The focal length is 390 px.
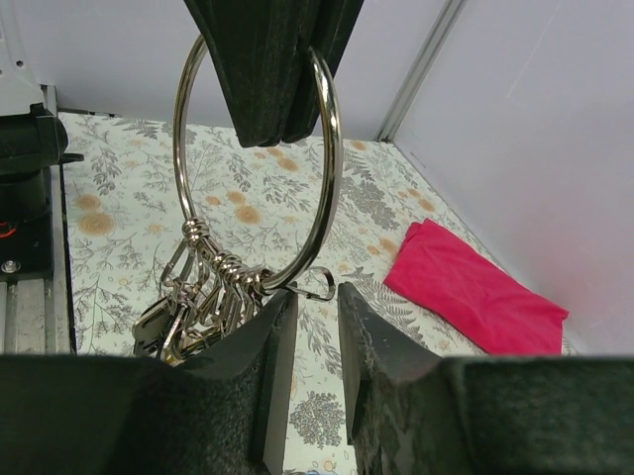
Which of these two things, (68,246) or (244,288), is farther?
(68,246)

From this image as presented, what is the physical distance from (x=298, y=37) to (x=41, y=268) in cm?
42.4

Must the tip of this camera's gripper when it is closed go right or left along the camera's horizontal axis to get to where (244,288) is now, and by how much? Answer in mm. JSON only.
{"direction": "left", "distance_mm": 28}

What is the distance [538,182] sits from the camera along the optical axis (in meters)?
0.713

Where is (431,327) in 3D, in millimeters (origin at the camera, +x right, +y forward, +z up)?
(161, 562, -124)

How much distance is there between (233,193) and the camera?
2.003 ft

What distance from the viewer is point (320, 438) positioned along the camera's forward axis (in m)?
0.389

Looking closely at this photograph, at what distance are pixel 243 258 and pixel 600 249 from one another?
22.81 inches

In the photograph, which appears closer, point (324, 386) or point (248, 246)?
point (324, 386)

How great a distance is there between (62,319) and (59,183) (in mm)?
210

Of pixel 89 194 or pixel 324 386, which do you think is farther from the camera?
pixel 89 194

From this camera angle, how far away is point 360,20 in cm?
77.3

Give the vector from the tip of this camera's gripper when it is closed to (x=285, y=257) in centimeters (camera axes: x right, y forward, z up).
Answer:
(-4.9, 40.4, -0.4)

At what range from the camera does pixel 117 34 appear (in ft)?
2.030

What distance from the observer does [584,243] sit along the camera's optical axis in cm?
65.4

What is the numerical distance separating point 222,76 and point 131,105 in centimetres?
71.6

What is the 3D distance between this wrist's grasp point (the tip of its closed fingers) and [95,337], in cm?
32.6

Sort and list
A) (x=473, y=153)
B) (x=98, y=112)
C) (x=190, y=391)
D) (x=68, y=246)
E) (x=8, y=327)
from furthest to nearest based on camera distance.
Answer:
(x=473, y=153) > (x=98, y=112) > (x=68, y=246) > (x=8, y=327) > (x=190, y=391)

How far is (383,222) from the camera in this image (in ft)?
2.334

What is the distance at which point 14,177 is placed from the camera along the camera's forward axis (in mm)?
388

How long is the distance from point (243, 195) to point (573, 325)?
61.6 centimetres

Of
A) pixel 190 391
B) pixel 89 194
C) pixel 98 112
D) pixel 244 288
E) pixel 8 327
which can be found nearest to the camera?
pixel 190 391

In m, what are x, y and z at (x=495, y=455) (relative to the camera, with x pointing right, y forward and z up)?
(0.014, 0.030, -0.016)

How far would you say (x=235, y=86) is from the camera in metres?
0.101

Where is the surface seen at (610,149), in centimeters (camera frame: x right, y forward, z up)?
(46.5, 61.4, 14.8)

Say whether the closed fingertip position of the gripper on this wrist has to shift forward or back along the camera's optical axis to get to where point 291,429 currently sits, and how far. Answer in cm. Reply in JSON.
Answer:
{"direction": "forward", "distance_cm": 23.6}

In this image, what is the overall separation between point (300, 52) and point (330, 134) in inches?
0.97
